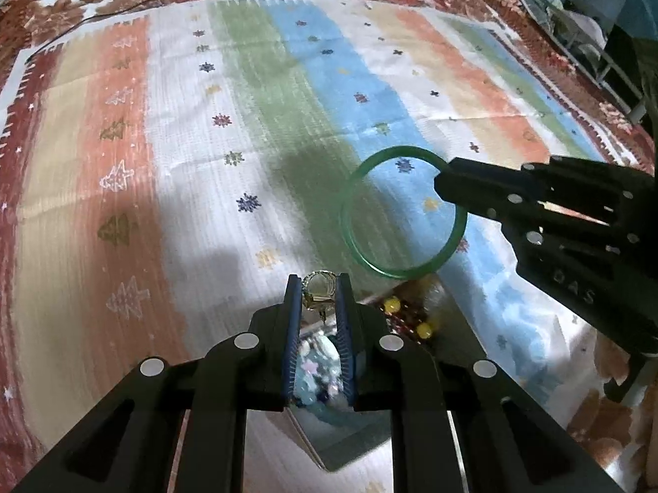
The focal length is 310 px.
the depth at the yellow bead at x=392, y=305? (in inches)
10.0
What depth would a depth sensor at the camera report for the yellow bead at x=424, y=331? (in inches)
9.4
